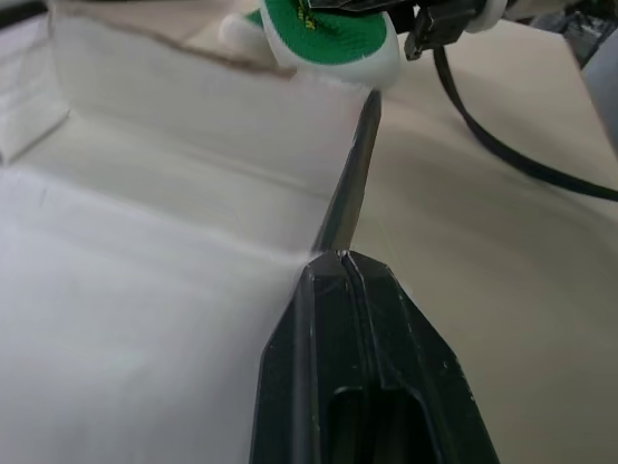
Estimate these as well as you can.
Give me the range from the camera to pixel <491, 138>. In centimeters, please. 30.1 centimeters
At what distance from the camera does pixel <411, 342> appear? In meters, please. 0.063 meters
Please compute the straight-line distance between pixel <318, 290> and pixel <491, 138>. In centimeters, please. 26.9 centimeters
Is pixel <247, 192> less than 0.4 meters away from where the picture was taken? yep
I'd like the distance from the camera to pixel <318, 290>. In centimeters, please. 7.2 centimeters
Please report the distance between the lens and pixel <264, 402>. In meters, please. 0.059 meters
